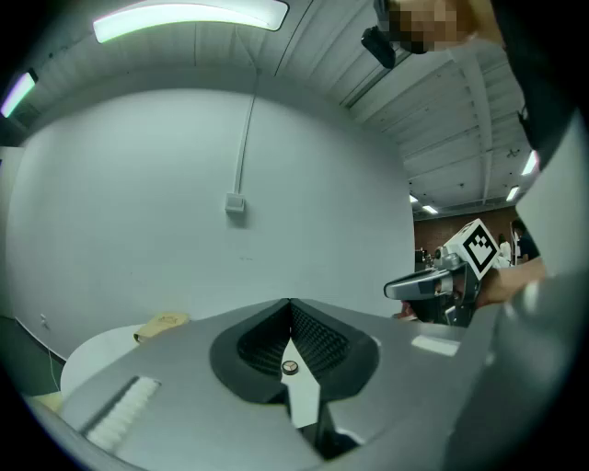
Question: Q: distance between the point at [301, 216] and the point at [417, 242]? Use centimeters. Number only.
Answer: 496.5

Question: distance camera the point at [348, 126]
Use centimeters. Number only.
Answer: 109.2

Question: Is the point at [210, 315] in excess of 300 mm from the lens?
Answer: yes

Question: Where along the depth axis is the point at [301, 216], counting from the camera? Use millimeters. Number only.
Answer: 795

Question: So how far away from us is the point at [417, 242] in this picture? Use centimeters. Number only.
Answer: 361.2

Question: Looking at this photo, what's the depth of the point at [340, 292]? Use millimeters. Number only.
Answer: 873

